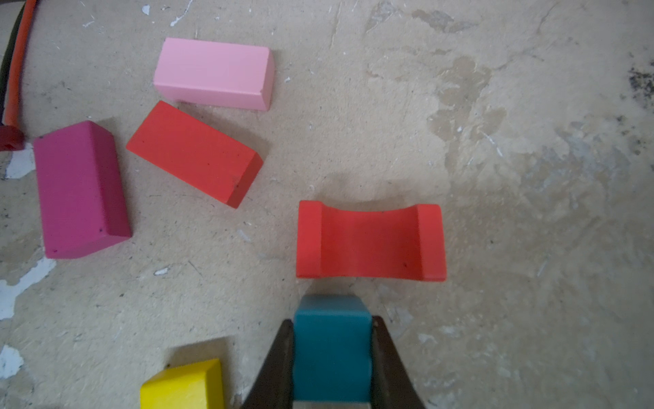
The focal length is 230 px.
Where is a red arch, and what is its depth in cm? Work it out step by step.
Location: (370, 240)
Endpoints: (297, 239), (444, 243)
Size in pixels = sqrt((444 - 297)**2 + (243 - 239)**2) = 147 px
True size ~ 6.0 cm
Depth = focal length * true size / size in pixels = 230 * 6.0 / 147 = 9.4 cm
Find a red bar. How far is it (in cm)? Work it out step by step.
Location: (192, 152)
Endpoints: (180, 179), (210, 126)
Size in pixels = sqrt((210 - 180)**2 + (179 - 126)**2) = 61 px
True size ~ 2.9 cm
Depth = focal length * true size / size in pixels = 230 * 2.9 / 61 = 10.9 cm
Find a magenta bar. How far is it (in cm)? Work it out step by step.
Location: (81, 187)
Endpoints: (67, 126), (90, 254)
Size in pixels = sqrt((90 - 67)**2 + (254 - 126)**2) = 130 px
True size ~ 6.2 cm
Depth = focal length * true size / size in pixels = 230 * 6.2 / 130 = 11.0 cm
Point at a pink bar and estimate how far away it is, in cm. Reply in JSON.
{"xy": [214, 72], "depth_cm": 12.5}
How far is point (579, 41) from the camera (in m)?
0.152
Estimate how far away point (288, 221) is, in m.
0.124
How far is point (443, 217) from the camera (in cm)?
12.6
